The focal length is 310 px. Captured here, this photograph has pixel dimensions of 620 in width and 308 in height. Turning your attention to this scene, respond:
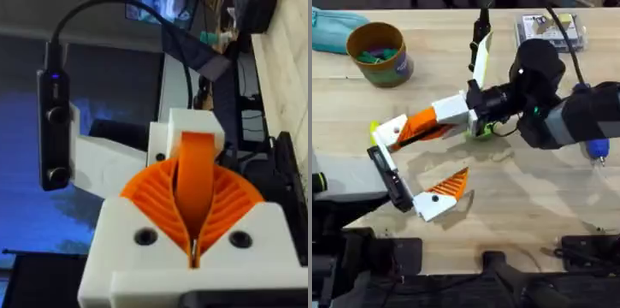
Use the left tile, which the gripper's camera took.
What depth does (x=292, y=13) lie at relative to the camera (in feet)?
1.511

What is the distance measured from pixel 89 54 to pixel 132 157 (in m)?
2.936

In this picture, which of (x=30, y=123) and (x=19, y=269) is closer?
(x=19, y=269)

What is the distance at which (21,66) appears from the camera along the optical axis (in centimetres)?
290.2

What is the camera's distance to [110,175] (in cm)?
30.1

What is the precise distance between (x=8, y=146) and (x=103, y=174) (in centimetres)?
248.3

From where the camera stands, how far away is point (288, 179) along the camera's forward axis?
396 millimetres

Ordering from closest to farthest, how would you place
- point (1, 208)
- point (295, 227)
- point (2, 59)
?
point (295, 227), point (1, 208), point (2, 59)

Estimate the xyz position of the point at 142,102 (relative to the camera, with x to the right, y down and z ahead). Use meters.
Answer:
(-0.099, -0.451, 2.783)

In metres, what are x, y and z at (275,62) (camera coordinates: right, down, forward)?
(0.207, -0.158, 0.518)

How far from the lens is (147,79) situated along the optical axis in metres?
2.901

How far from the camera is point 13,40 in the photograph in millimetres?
3032

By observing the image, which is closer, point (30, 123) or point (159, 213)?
point (159, 213)

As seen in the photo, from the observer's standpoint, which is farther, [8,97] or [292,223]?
[8,97]

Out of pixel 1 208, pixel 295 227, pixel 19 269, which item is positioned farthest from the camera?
pixel 1 208

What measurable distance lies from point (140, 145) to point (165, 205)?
0.214 m

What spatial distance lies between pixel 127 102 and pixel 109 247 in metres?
2.725

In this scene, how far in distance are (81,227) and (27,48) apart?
5.885ft

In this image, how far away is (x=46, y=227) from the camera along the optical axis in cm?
226.9

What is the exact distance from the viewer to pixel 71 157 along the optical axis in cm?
31.6

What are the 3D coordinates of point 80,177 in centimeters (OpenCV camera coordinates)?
(-7.2, 2.3, 31.8)

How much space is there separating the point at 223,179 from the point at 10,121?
2.774m

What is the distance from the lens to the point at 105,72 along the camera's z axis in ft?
9.582
